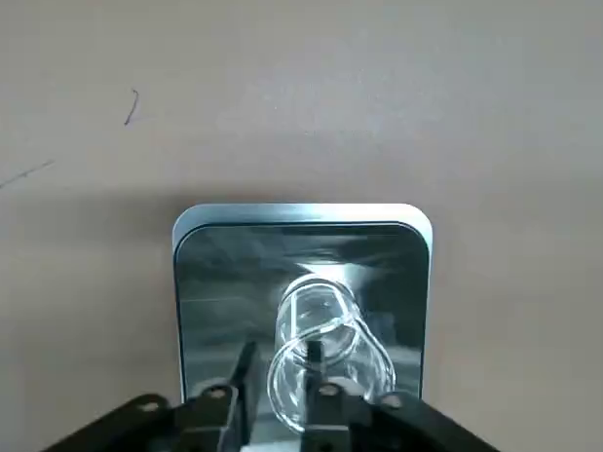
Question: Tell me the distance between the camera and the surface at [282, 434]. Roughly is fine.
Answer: 23 centimeters.

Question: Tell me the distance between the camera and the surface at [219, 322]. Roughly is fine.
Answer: 22 centimeters.

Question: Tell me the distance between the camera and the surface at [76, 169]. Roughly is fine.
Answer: 22 centimeters.

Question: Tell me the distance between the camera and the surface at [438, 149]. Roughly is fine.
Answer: 22 centimeters.

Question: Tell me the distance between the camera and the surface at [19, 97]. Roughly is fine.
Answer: 21 centimeters.

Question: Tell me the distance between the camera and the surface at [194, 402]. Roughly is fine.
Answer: 11 centimeters.

